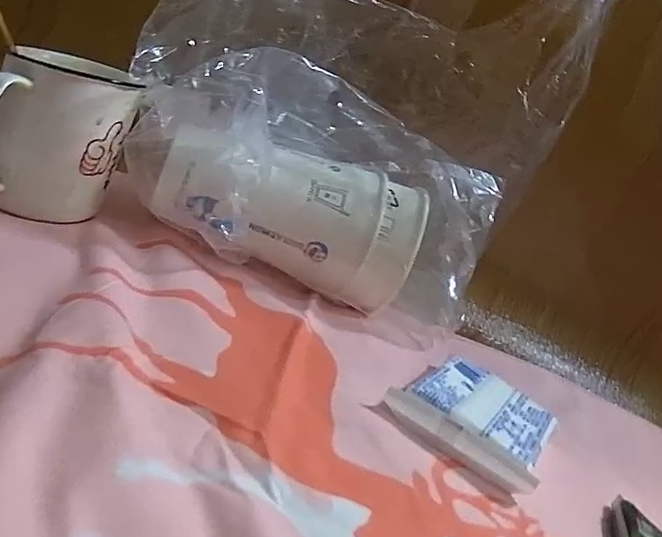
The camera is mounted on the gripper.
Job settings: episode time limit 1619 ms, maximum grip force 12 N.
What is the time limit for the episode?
1619 ms
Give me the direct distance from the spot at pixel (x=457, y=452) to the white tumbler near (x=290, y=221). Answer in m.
0.158 m.
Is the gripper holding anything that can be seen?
Nothing visibly held
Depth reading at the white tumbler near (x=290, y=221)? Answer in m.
0.363 m.
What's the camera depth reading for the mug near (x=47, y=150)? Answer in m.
0.320 m.
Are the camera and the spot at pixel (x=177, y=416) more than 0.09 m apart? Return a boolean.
True
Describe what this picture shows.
A white mug with a red design, a stack of paper cups in a clear plastic bag, and a small blue-and-white packet sit on a pink cloth with orange patterns, with a brown wooden surface behind.
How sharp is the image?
Somewhat soft and blurry
